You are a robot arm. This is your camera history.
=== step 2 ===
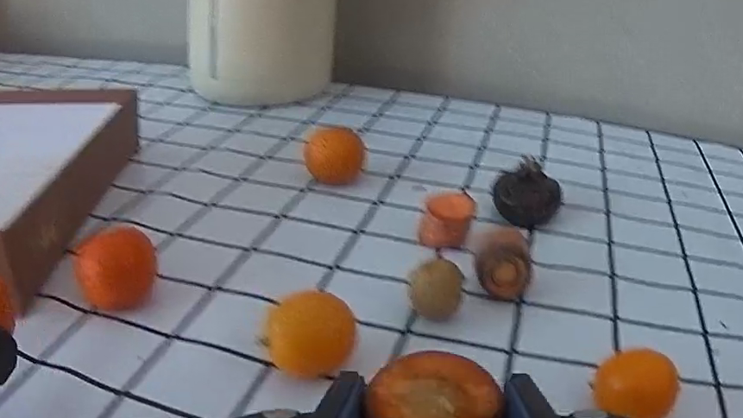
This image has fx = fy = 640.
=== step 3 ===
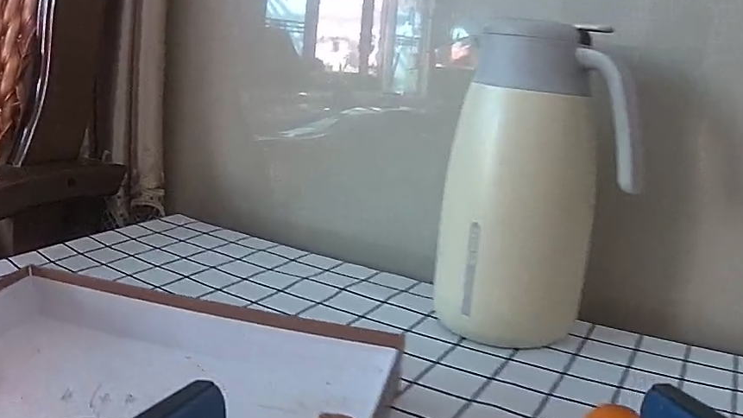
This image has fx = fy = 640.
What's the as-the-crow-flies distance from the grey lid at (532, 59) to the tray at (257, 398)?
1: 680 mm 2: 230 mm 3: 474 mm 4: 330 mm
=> 4
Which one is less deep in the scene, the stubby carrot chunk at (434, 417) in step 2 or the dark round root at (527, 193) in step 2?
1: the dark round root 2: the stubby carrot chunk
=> 2
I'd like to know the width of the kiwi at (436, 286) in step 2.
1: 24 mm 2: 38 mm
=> 1
